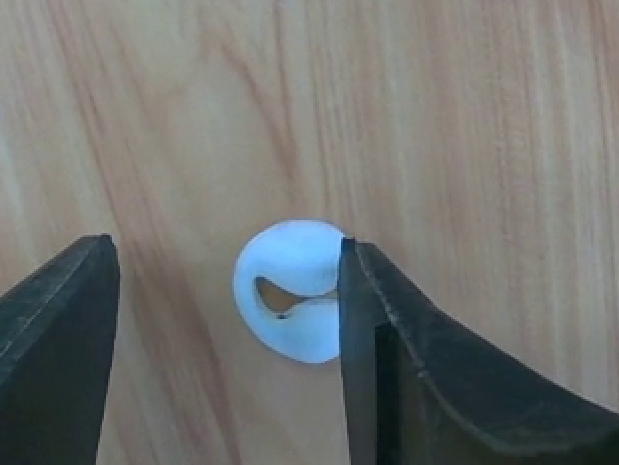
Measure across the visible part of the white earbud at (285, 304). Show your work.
Actual size ~ 2.6 cm
Opposite edges: (283, 353), (290, 219)
Size in pixels = sqrt((290 - 283)**2 + (353 - 219)**2) = 134 px
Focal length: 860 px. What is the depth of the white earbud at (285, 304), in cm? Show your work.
Depth = focal length * actual size / size in pixels = 860 * 2.6 / 134 = 16.7 cm
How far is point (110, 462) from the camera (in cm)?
17.3
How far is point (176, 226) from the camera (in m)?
0.165
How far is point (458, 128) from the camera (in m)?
0.166
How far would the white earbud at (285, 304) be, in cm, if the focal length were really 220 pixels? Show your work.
Depth = focal length * actual size / size in pixels = 220 * 2.6 / 134 = 4.3 cm
